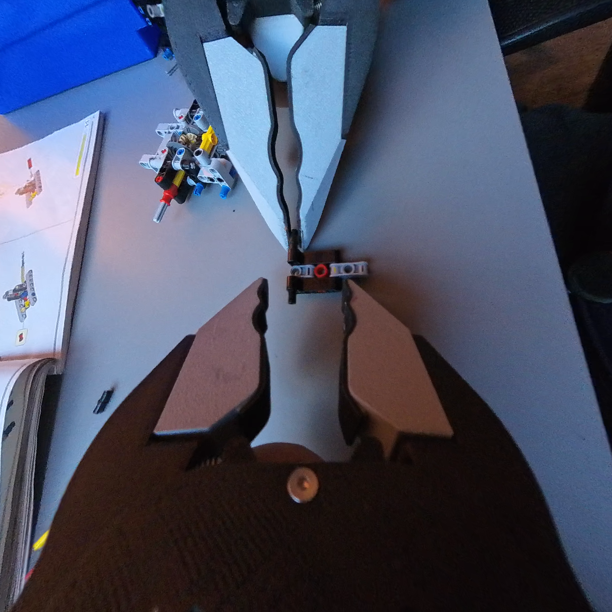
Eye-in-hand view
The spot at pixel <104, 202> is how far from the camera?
242 millimetres.
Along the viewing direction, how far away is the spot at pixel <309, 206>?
144 millimetres.
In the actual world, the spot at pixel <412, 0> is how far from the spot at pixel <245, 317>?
274 millimetres.
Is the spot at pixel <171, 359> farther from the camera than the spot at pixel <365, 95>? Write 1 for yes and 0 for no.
0
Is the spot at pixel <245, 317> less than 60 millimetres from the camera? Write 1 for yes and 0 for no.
0
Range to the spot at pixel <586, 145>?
228 millimetres.
